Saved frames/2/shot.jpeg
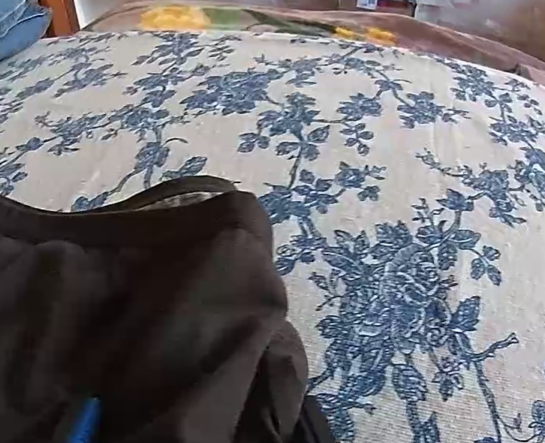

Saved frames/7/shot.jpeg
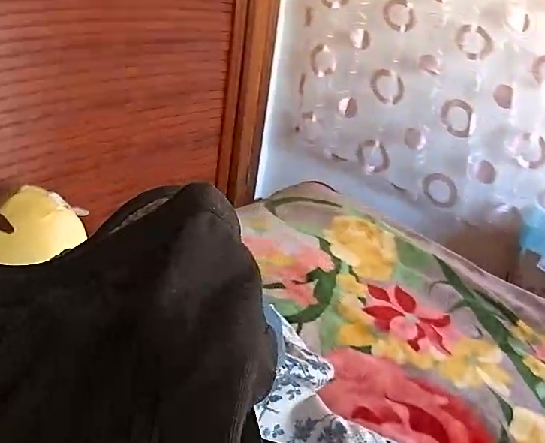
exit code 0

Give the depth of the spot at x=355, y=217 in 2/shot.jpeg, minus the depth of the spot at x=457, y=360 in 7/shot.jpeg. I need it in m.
-0.633 m.
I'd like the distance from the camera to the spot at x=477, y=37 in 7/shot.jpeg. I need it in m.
1.603 m.
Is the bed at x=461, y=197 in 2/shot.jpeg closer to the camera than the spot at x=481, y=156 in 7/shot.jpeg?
Yes.
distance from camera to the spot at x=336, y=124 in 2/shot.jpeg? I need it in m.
0.248 m.
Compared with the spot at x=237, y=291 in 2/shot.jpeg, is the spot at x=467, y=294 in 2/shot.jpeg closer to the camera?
No.
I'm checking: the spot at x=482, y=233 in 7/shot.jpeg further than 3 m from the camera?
No.
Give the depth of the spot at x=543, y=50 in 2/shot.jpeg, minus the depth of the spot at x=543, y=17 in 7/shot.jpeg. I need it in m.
0.294 m.
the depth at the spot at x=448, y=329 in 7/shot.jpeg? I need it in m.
0.916 m.
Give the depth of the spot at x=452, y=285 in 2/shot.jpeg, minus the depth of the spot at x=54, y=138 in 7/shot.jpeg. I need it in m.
-0.653 m.
